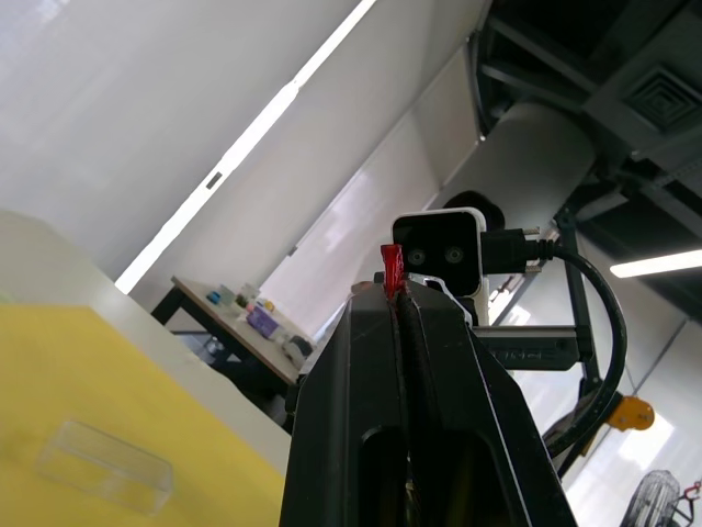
Determine whether pixel (362, 333) is positioned at a distance of less than 10 cm from the camera. yes
Which is further off, the red fuse or pixel (97, 316)? Tell me briefly. I think pixel (97, 316).
